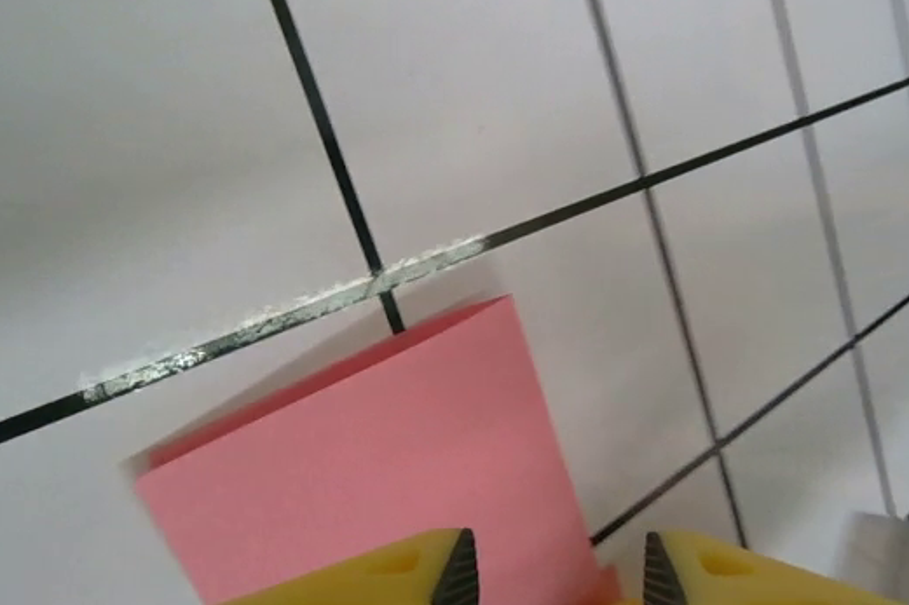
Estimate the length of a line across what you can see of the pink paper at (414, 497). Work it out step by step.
Actual size ≈ 10.1 cm
Edges: (187, 571), (559, 451)
Size in the image = sqrt((559 - 187)^2 + (571 - 451)^2) = 391 px
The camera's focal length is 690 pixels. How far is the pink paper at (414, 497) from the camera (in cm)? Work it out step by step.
Distance from the camera = focal length * actual size / size in the image = 690 * 10.1 / 391 = 17.8 cm
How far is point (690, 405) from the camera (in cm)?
24.5
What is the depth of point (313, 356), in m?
0.17
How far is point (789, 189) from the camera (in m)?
0.28
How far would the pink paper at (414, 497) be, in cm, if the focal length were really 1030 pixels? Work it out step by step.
Distance from the camera = focal length * actual size / size in the image = 1030 * 10.1 / 391 = 26.6 cm
